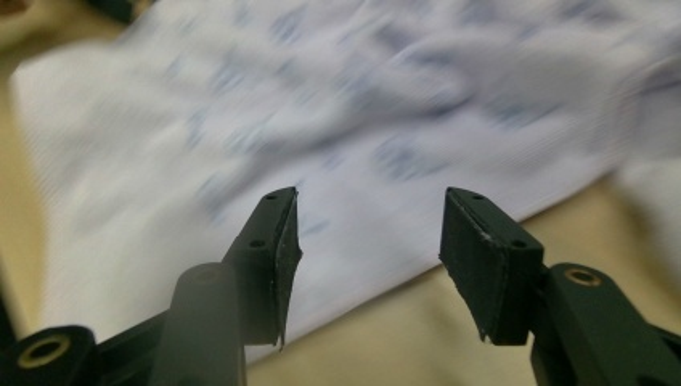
Check: point (224, 71) nearer than 5 in to camera? Answer yes or no.
Answer: No
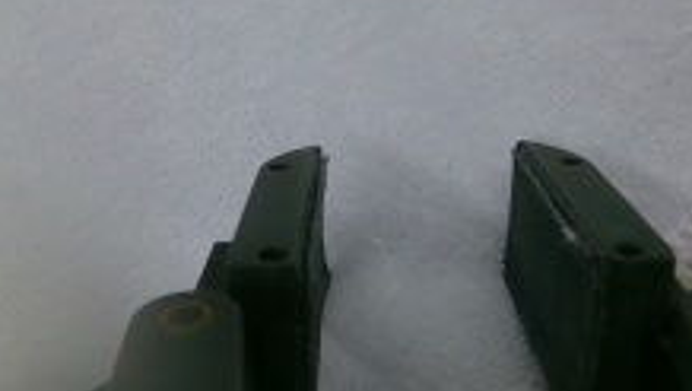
Check: point (614, 1) nearer than 10 in to camera? Answer yes or no.
Answer: Yes
